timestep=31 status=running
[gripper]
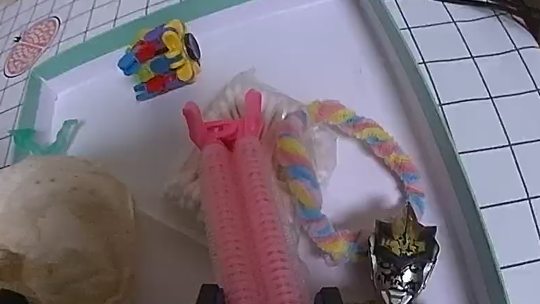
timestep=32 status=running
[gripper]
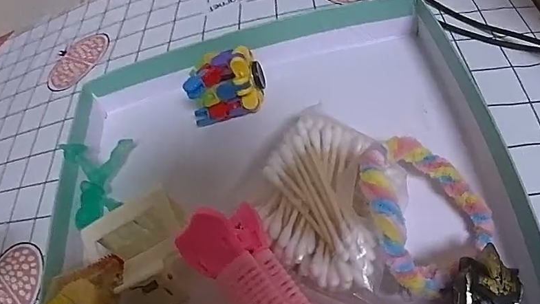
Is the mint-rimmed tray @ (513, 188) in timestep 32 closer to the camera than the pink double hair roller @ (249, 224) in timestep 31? nope
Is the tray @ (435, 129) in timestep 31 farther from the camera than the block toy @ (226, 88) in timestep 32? nope
